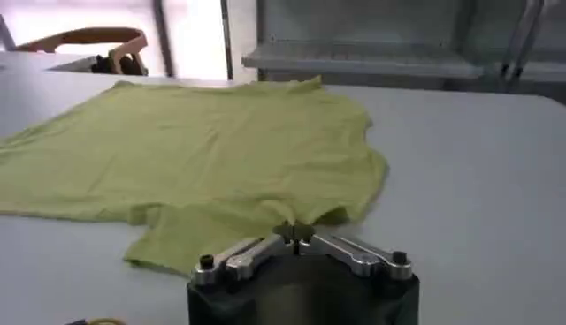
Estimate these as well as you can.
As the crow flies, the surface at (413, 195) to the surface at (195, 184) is 23.3 cm.
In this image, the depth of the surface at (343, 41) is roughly 140.4 cm.
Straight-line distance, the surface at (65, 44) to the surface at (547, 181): 225.2 cm.
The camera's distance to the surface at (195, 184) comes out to 32.0 cm.
